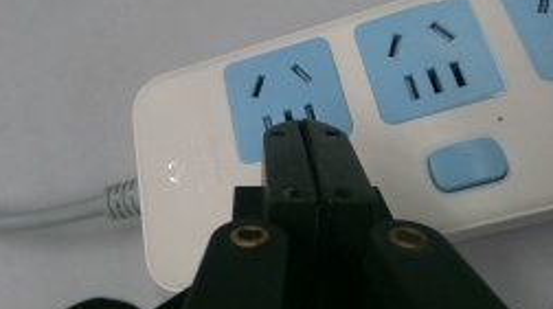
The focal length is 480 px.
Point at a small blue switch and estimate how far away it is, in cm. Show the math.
Position in the image: (466, 163)
Edge pixels: (430, 173), (502, 155)
Size in the image = √((502 − 430)² + (173 − 155)²) = 74 px
Physical size ≈ 1.8 cm
Depth = focal length × physical size ÷ size in the image = 480 × 1.8 ÷ 74 = 11.7 cm
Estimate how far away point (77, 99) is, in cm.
20.4
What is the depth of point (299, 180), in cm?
7.8
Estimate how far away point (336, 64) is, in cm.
14.3
